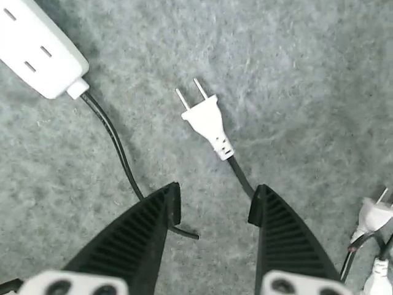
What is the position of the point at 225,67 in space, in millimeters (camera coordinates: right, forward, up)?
(15, 174, 50)

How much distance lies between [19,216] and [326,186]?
0.219 metres

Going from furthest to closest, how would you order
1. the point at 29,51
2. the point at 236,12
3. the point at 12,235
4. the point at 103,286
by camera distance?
1. the point at 12,235
2. the point at 236,12
3. the point at 29,51
4. the point at 103,286

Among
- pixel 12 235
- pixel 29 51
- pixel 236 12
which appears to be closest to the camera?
pixel 29 51

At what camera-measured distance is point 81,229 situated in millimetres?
197

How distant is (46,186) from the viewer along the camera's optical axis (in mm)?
185

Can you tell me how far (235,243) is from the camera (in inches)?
8.39

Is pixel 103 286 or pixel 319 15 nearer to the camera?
pixel 103 286

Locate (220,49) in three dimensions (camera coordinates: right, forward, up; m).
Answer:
(0.011, 0.170, 0.060)

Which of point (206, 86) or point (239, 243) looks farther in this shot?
point (239, 243)

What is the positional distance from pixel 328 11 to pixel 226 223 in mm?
157

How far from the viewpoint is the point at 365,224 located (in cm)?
21.4

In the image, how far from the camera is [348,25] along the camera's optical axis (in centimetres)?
17.4

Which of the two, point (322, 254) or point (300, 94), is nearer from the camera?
point (322, 254)

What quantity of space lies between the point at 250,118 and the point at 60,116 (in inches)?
4.78

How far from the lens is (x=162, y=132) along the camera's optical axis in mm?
182

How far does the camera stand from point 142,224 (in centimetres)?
10.1

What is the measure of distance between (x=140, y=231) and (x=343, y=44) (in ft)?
0.549

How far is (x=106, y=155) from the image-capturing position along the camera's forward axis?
0.183m

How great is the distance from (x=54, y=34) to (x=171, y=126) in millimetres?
81

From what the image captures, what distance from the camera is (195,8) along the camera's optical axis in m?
0.162

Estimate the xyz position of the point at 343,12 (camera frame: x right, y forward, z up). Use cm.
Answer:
(8.8, 17.2, 8.3)

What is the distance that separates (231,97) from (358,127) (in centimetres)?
9.4
